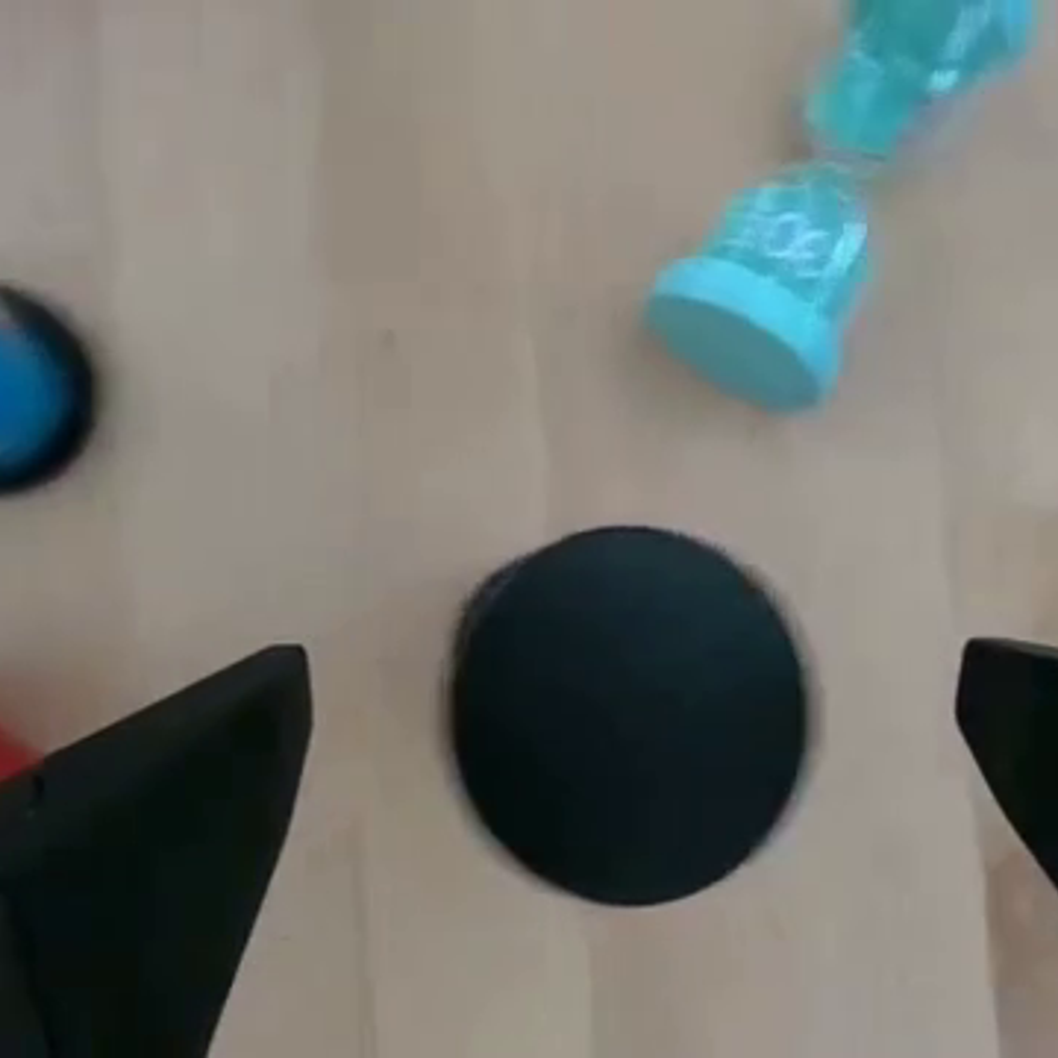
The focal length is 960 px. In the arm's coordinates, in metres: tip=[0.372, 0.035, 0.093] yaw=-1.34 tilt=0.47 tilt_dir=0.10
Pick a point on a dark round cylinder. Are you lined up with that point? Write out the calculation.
Dark round cylinder: pixel (630, 700)
Going straight down, the gripper lands at: (639, 686)
Error right in the picture ≈ -0.001 m
Error up in the picture ≈ -0.002 m
Picture right, in the arm's axes = (cos(yaw), sin(yaw)) = (cos(-1.34), sin(-1.34)) = (0.229, -0.973)
Picture up, in the arm's axes = (-sin(yaw), cos(yaw)) = (0.973, 0.229)
Move = error right × picture right + error up × picture up = -0.001 × (0.229, -0.973) + (-0.002) × (0.973, 0.229) = (-0.002, 0.001) m
New position = tip + move = (0.372, 0.035) + (-0.002, 0.001) = (0.370, 0.036) m
Distance to move = √((-0.002)² + 0.001²) = 0.002 m
Lined up (within 0.02 m)? 0.002 < 0.02, so yes
